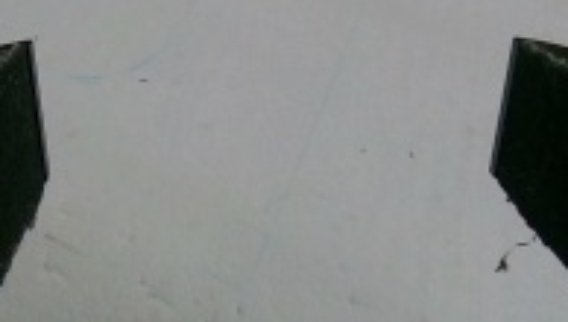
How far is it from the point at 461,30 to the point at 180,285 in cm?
20.7

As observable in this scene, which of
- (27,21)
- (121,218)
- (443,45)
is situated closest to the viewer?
(121,218)

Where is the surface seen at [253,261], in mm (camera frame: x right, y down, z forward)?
(-11, 34, 221)

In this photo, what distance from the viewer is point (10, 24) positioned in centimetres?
26.0

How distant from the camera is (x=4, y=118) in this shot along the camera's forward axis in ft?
0.30

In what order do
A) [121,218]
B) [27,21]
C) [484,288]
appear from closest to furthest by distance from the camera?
[121,218] → [484,288] → [27,21]

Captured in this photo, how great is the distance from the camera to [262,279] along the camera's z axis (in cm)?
21.8

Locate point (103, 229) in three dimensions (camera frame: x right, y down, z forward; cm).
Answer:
(-6.2, 2.3, 21.4)

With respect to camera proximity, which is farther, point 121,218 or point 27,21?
point 27,21

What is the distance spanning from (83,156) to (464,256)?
5.73 inches

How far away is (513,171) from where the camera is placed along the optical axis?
4.42 inches

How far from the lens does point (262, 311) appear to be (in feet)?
0.69

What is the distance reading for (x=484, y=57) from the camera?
0.33 meters

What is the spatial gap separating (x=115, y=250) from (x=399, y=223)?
106 mm

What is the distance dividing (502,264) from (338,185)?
66mm

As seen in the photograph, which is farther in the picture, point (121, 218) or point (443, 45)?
point (443, 45)

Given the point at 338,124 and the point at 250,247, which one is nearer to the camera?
the point at 250,247

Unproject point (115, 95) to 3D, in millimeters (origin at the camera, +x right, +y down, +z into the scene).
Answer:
(-68, -27, 251)

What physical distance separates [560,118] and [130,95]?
0.612 ft

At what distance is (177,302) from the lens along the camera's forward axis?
20.5 centimetres

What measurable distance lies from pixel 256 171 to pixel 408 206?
2.38 inches

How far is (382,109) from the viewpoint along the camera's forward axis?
0.28 metres

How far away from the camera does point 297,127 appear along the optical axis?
26.4 cm
